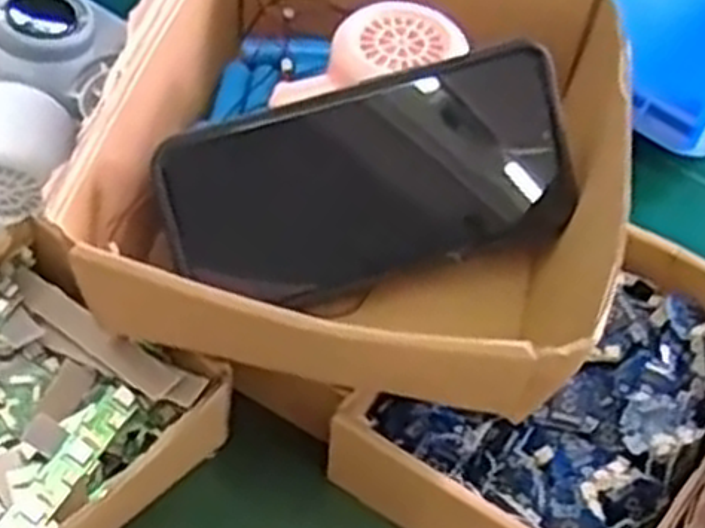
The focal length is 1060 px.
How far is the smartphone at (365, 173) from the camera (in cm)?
44.4
